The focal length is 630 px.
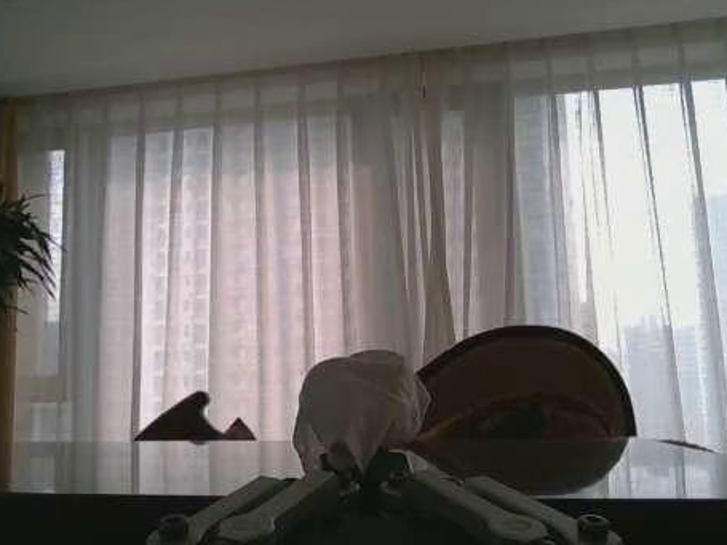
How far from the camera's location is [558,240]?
2622 mm

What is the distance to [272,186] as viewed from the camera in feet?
9.217

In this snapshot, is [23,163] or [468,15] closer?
[468,15]

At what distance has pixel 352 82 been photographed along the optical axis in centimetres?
286.5

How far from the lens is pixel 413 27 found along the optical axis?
2483 mm

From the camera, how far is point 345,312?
8.659ft

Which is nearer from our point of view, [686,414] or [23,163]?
[686,414]

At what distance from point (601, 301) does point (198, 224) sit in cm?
174.8

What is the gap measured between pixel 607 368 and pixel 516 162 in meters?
1.122

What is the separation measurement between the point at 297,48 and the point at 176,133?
2.398 ft

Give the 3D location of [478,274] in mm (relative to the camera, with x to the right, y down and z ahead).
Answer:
(475, 10, 2635)

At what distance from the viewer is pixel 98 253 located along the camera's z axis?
9.354 feet

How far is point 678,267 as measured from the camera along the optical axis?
8.301 feet

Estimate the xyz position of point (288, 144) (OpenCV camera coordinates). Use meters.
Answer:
(-0.339, -0.570, 2.841)

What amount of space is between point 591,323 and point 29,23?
242.3 centimetres

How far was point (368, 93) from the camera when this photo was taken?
2.845 meters

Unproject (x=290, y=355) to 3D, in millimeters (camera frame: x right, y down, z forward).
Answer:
(-314, 356, 2643)

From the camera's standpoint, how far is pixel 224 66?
2709 mm

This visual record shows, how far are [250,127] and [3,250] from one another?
1.179 m

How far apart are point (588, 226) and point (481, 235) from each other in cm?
42.8
